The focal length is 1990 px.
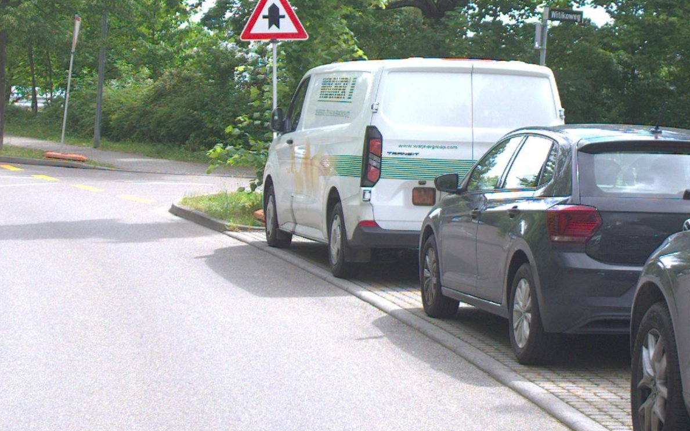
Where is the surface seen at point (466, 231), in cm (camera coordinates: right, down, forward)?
(84, 11, 1383)

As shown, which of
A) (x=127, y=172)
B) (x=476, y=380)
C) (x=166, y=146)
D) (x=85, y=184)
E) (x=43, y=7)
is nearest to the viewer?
(x=476, y=380)

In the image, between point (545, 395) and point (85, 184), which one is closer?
point (545, 395)

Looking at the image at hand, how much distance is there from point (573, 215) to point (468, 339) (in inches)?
78.1

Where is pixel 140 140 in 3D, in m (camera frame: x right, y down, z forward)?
(-4.85, -1.77, 47.05)

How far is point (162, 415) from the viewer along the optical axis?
10369 millimetres

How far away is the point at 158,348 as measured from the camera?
43.6 ft

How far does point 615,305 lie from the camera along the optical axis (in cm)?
1138

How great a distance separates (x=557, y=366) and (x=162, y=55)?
130 feet

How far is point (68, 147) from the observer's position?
148 ft

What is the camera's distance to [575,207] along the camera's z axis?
38.4 feet

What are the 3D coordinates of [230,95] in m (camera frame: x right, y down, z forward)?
(-2.50, -2.60, 43.18)

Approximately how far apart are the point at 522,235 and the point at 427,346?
127cm

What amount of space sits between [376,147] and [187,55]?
34.3 m

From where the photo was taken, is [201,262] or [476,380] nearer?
[476,380]

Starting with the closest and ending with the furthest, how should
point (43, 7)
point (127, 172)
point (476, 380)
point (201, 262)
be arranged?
point (476, 380), point (201, 262), point (127, 172), point (43, 7)

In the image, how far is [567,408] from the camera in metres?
10.4

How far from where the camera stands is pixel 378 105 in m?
17.2

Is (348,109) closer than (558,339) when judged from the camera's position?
No

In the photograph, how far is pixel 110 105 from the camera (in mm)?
48905

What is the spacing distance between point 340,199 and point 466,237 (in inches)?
165

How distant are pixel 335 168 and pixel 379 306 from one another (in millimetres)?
2911

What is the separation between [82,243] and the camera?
22.1m
